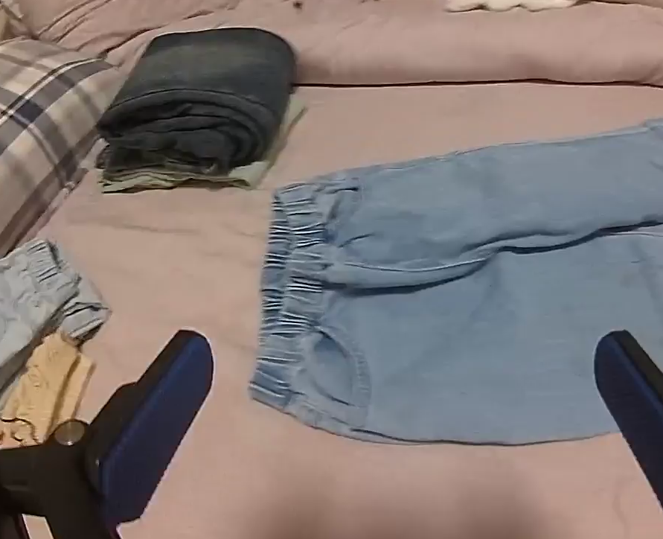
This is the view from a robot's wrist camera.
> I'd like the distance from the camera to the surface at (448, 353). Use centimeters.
30.8 centimeters
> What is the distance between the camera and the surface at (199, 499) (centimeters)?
27.1 centimeters
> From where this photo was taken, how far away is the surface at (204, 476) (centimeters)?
28.2 centimeters
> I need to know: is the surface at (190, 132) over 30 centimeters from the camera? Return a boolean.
true
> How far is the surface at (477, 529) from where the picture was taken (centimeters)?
22.9 centimeters
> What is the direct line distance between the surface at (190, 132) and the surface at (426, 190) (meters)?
0.250 meters
